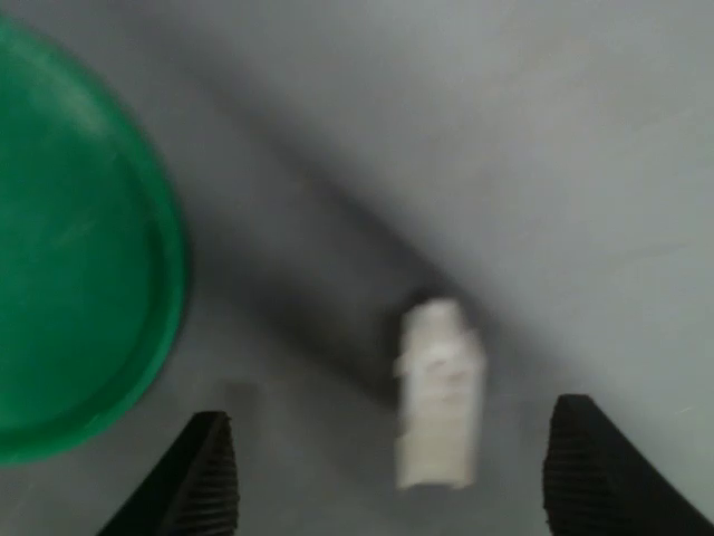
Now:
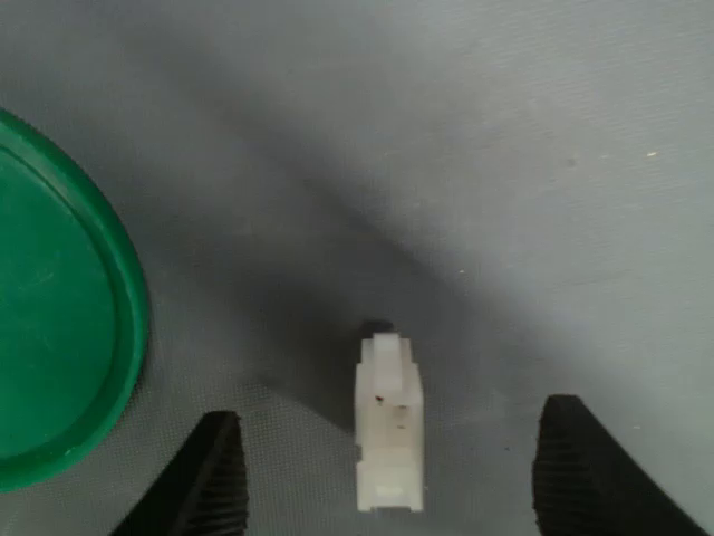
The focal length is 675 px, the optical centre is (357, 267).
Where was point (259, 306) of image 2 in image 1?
[302, 270]
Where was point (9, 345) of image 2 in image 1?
[38, 300]
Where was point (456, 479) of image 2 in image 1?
[493, 462]
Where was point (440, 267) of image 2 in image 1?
[492, 236]
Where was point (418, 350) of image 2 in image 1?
[464, 323]
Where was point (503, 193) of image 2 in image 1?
[564, 161]
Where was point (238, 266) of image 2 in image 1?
[283, 226]
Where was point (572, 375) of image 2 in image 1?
[621, 356]
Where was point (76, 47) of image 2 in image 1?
out of view
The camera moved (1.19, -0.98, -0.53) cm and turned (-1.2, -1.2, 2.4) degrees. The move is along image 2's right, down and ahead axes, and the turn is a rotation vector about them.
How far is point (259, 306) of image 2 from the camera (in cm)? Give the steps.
Match in image 1: (302, 270)
Lens distortion: small
Without the rotation = (302, 270) rotated by (1.2, 1.2, -2.4) degrees = (316, 258)
Shift in x = 316 - 259 = 57 px
Pixels from centre = 316 - 357 = -41 px
Depth = (focal length * move right - pixels from centre * move ahead) / shift = (675 * 1.19 - (-41) * (-0.53)) / 57 = (803.25 - 21.73) / 57 = 781.52 / 57 = 13.7 cm
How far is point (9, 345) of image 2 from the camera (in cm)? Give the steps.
Match in image 1: (38, 300)
Lens distortion: small
Without the rotation = (38, 300) rotated by (1.2, 1.2, -2.4) degrees = (57, 298)
Shift in x = 57 - 9 = 48 px
Pixels from centre = 57 - 357 = -300 px
Depth = (focal length * move right - pixels from centre * move ahead) / shift = (675 * 1.19 - (-300) * (-0.53)) / 48 = (803.25 - 159) / 48 = 644.25 / 48 = 13.4 cm
